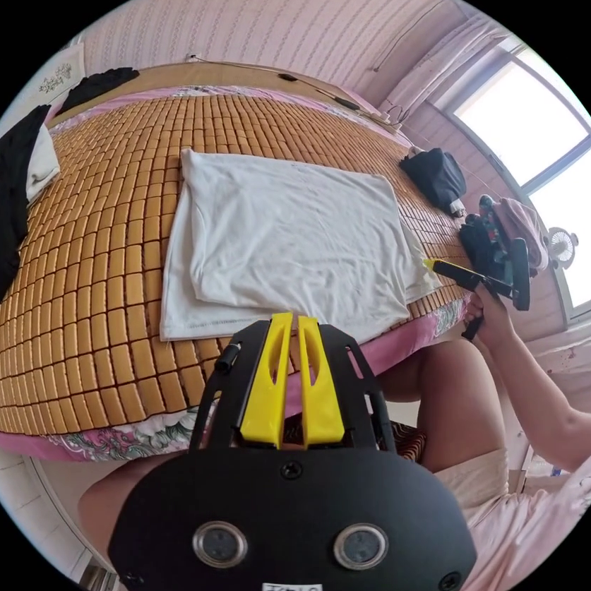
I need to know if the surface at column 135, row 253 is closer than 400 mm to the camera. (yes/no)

Yes.

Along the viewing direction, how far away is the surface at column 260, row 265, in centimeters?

Around 26.0 cm.

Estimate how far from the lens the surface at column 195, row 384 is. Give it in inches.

Around 7.2 in.

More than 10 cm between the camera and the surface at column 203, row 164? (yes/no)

Yes.

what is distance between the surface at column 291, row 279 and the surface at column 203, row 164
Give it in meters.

Around 0.274 m.

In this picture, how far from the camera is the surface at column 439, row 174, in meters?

Around 0.546 m.

